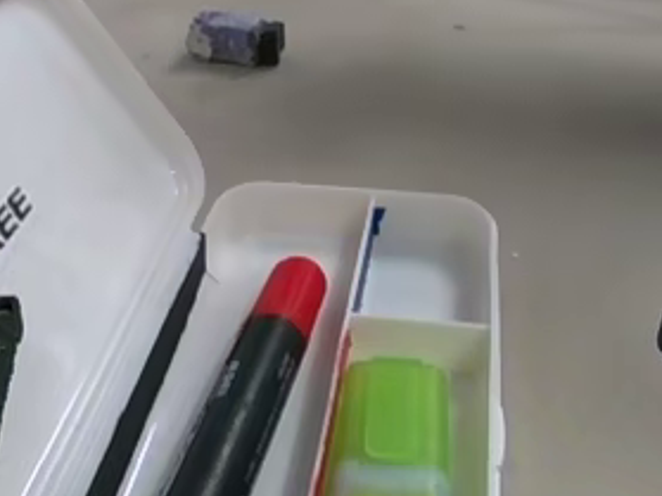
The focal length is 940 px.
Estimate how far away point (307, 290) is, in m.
0.26
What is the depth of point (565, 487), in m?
0.22
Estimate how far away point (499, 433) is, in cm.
21.6
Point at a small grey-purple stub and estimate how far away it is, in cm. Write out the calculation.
Location: (238, 41)
Edge pixels: (189, 33), (283, 46)
Apparent size = sqrt((283 - 189)**2 + (46 - 33)**2) = 95 px
True size ~ 3.9 cm
Distance from the camera = focal length * true size / apparent size = 940 * 3.9 / 95 = 38.6 cm
